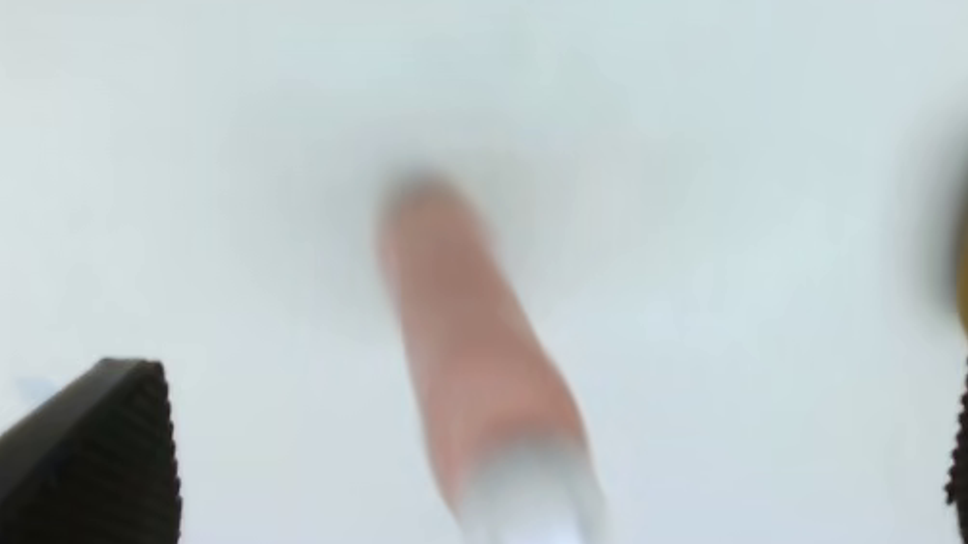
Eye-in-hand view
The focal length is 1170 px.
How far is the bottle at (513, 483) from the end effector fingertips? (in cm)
8.9 centimetres away.
